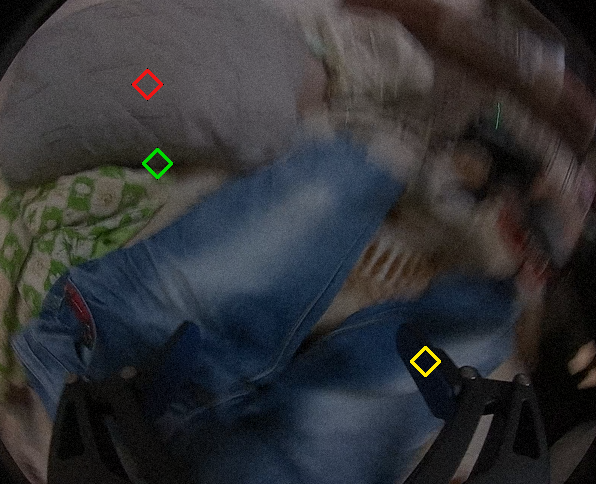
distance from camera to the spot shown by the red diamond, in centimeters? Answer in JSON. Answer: {"result_cm": 19.1}
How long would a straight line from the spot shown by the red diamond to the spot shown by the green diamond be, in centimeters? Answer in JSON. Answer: {"result_cm": 11.2}
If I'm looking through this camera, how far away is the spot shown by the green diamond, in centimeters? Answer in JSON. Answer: {"result_cm": 25.8}
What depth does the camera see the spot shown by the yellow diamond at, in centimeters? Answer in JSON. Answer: {"result_cm": 7.2}
